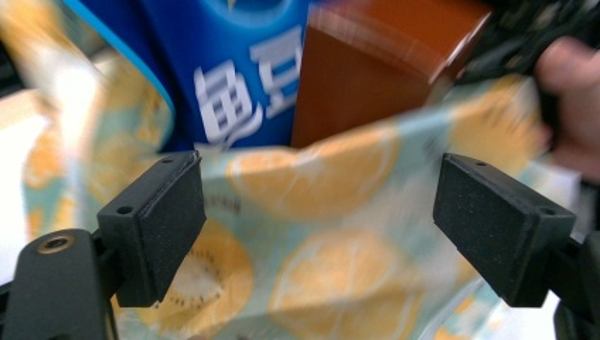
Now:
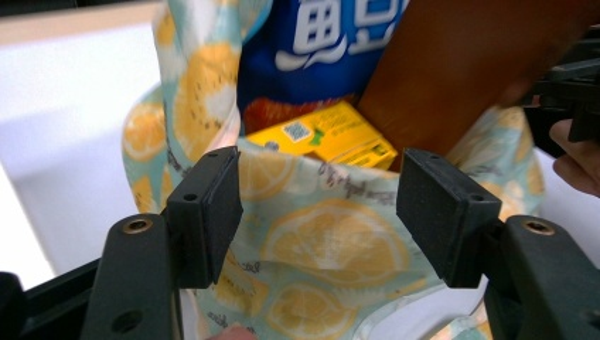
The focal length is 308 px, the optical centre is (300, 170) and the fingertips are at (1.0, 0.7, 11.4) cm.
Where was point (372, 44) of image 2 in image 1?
[289, 100]
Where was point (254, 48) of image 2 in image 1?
[172, 144]
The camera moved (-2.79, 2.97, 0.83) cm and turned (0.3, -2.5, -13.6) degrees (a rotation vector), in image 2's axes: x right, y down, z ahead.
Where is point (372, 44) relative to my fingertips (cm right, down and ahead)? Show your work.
Match in image 1: (289, 100)
Lens distortion: small
With the camera's turn undone = (289, 100) rotated by (-0.3, 2.5, 13.6) degrees = (319, 103)
Shift in y = 103 - 44 = 59 px
Pixels from centre = 103 - 170 = -67 px
Depth = (focal length * move down - pixels from centre * move ahead) / shift = (308 * 2.97 - (-67) * 0.83) / 59 = (914.76 - (-55.61)) / 59 = 970.37 / 59 = 16.4 cm
Right of the camera = (x - centre x) * depth / focal length = (372 - 300) * 16.4 / 308 = 3.8 cm
Down from the camera = (y - centre y) * depth / focal length = (44 - 170) * 16.4 / 308 = -6.7 cm
From the fingertips = (right, down, depth) - fingertips = (3.8, -6.7, 16.4) - (1.0, 0.7, 11.4) = (2.8, -7.4, 5.0) cm
If I closed now, would that point be between the fingertips? no
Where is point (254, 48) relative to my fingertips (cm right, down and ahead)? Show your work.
Match in image 1: (172, 144)
Lens distortion: small
With the camera's turn undone = (172, 144) rotated by (-0.3, 2.5, 13.6) degrees = (197, 119)
Shift in y = 119 - 48 = 71 px
Pixels from centre = 119 - 170 = -51 px
Depth = (focal length * move down - pixels from centre * move ahead) / shift = (308 * 2.97 - (-51) * 0.83) / 71 = (914.76 - (-42.33)) / 71 = 957.09 / 71 = 13.5 cm
Right of the camera = (x - centre x) * depth / focal length = (254 - 300) * 13.5 / 308 = -2.0 cm
Down from the camera = (y - centre y) * depth / focal length = (48 - 170) * 13.5 / 308 = -5.3 cm
From the fingertips = (right, down, depth) - fingertips = (-2.0, -5.3, 13.5) - (1.0, 0.7, 11.4) = (-3.0, -6.0, 2.1) cm
If I closed now, would that point be between the fingertips? no
